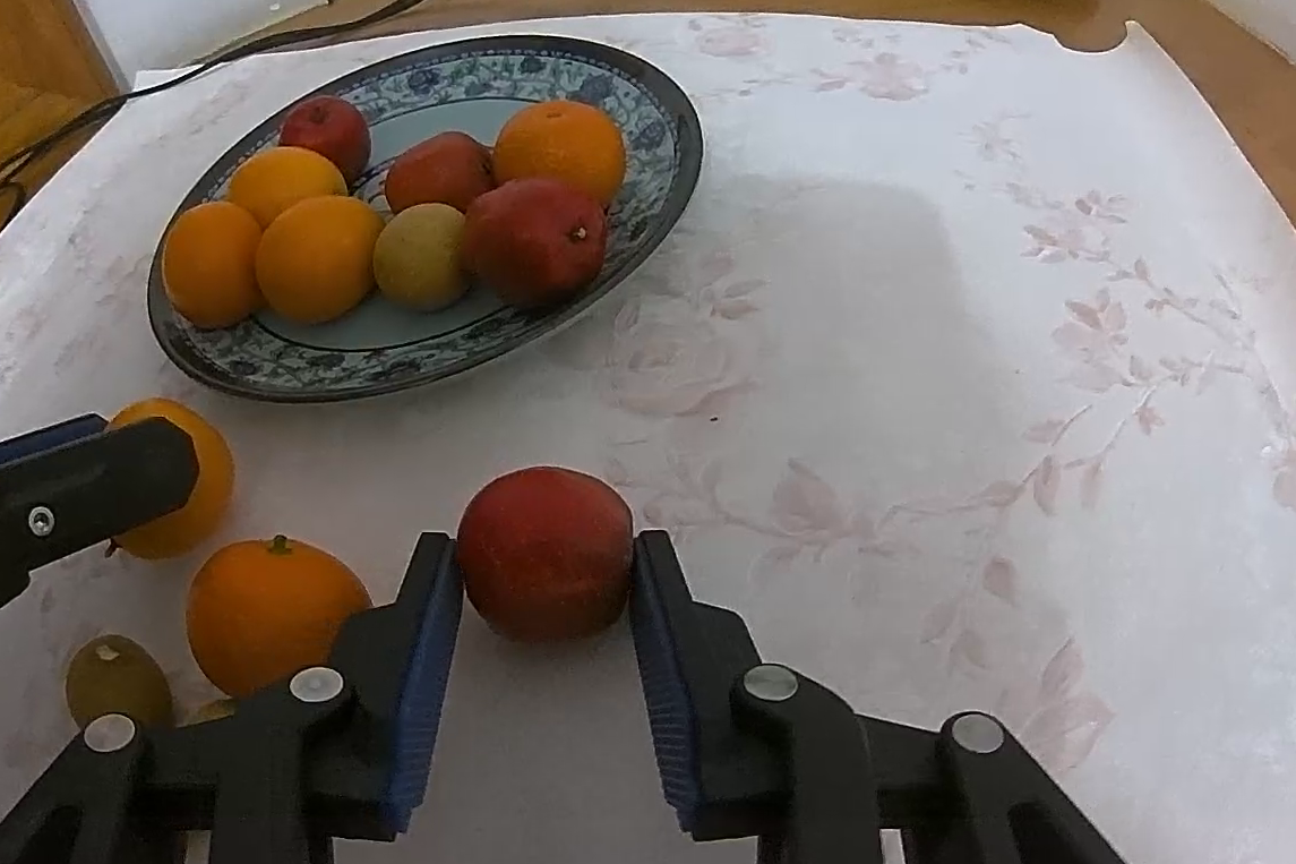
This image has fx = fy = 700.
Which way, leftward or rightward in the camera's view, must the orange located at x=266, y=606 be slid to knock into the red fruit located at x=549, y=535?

rightward

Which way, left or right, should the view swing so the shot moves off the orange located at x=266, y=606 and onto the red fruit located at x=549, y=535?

right

